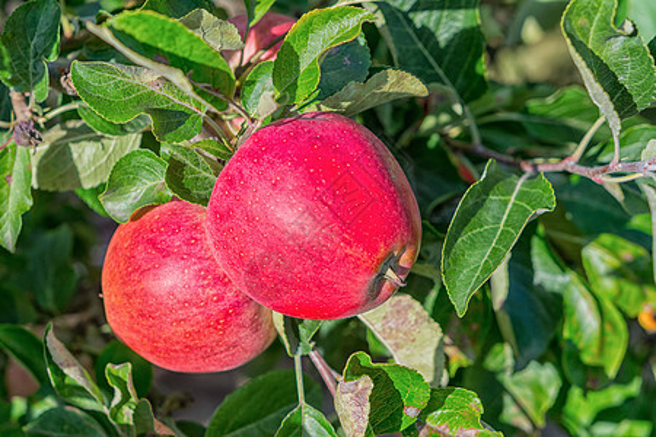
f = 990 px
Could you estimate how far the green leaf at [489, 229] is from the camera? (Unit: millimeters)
377 mm
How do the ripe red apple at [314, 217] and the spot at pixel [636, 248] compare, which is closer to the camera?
the ripe red apple at [314, 217]
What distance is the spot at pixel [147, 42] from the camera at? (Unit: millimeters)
314 mm
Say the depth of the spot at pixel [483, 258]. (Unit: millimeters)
366 mm
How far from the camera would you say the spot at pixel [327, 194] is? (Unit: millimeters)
333 mm
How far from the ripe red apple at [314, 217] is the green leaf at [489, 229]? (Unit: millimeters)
80 mm
